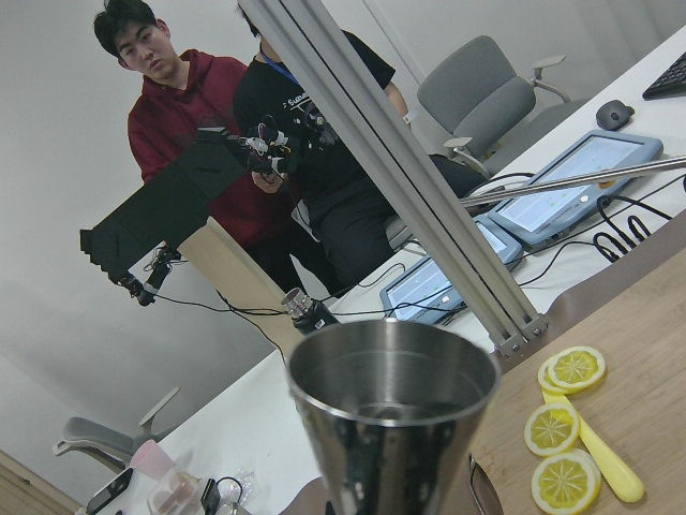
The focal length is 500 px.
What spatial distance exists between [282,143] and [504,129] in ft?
4.593

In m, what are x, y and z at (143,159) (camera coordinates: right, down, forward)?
(-0.789, -0.398, 1.962)

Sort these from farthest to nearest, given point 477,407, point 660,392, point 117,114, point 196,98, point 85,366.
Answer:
point 85,366
point 117,114
point 196,98
point 660,392
point 477,407

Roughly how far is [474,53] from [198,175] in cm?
160.2

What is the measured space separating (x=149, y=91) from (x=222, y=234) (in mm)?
997

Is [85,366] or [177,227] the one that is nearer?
[177,227]

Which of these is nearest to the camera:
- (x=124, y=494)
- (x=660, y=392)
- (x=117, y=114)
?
(x=660, y=392)

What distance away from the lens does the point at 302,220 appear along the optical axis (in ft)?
5.742

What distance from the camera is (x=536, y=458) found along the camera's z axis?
1.579 ft

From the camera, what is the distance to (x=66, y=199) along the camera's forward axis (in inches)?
90.30

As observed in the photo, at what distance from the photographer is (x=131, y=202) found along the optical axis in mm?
1110

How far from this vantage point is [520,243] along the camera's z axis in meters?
0.976

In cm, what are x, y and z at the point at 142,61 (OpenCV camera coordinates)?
(-67.8, -66.8, 167.4)

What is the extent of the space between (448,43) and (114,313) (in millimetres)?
2105

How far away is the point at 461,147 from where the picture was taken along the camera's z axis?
2132 mm

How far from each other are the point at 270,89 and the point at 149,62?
485mm

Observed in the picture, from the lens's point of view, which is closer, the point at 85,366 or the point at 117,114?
the point at 117,114

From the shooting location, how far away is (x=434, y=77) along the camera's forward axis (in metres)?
2.181

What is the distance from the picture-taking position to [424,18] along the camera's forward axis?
233.0 centimetres

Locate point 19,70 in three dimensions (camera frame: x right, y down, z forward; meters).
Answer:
(-1.380, -0.811, 2.112)

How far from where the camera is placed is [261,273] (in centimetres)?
125.5

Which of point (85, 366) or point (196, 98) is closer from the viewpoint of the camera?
point (196, 98)

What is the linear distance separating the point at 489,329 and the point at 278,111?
1134 mm
